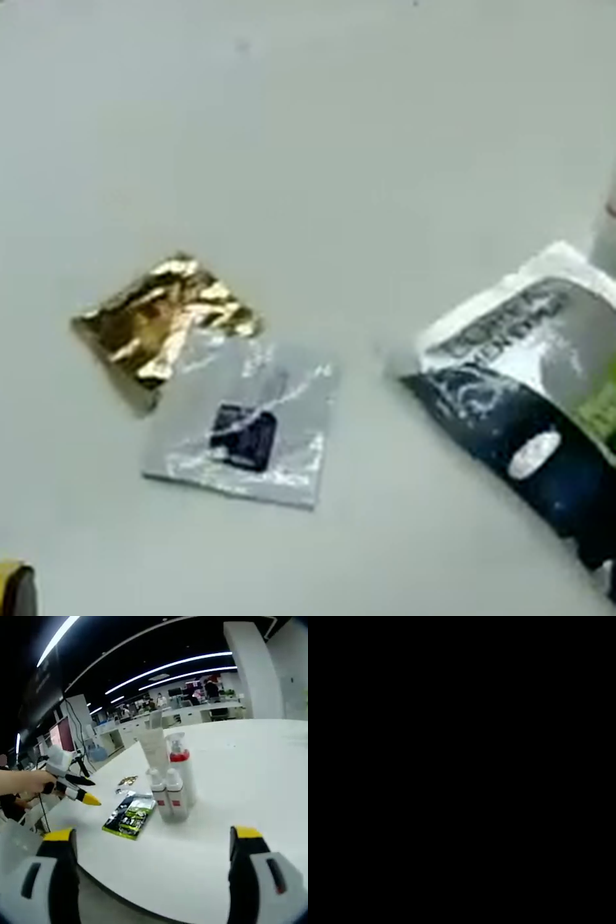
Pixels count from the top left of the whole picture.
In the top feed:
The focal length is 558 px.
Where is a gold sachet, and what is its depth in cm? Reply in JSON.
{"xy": [164, 322], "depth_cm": 22.8}
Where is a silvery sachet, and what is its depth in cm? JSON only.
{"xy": [246, 430], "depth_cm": 19.5}
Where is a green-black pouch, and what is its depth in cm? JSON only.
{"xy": [602, 430], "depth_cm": 18.6}
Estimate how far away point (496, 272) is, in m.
0.243
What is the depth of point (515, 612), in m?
0.151
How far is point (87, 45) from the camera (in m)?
0.452
